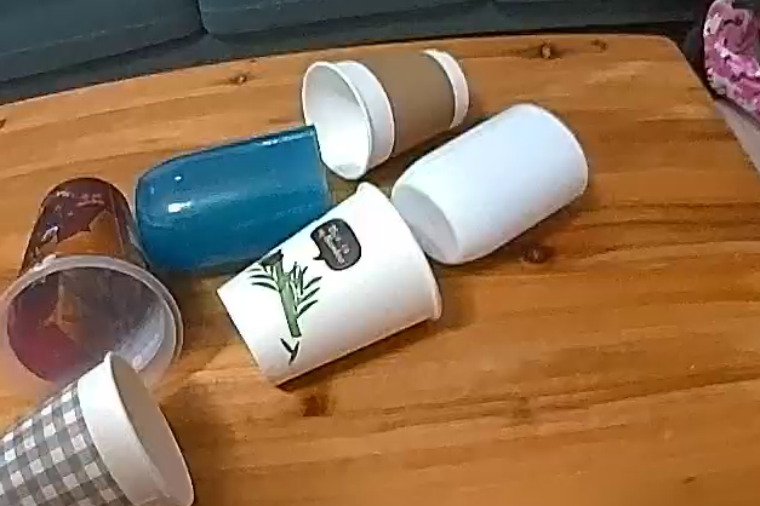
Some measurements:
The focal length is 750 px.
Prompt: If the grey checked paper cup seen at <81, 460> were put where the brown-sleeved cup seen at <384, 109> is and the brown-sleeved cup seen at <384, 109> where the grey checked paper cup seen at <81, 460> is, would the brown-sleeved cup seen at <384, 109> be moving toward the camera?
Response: Yes

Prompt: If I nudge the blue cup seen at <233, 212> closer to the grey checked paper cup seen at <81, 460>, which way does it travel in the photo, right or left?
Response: Left

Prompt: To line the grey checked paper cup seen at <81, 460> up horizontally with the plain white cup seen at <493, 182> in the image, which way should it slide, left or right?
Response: Right

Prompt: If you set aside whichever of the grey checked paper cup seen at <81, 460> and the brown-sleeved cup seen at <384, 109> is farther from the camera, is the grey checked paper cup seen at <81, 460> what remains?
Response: Yes

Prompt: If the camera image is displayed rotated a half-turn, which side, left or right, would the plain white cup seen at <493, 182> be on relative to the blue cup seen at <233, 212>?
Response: Left

